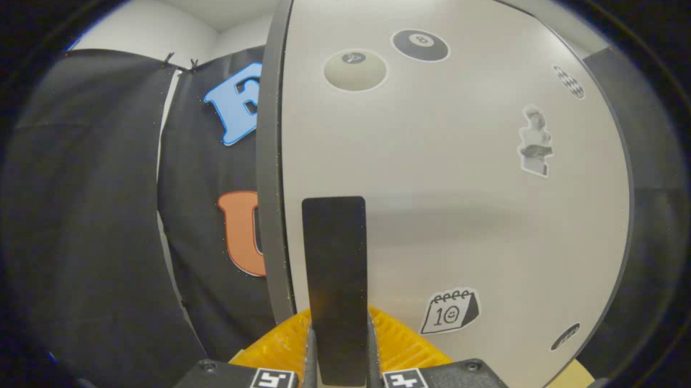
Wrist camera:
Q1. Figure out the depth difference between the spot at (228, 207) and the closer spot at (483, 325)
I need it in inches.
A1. 21.9

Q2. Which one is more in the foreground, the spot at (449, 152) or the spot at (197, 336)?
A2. spot at (449, 152)

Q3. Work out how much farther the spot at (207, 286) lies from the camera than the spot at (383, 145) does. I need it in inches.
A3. 20.0

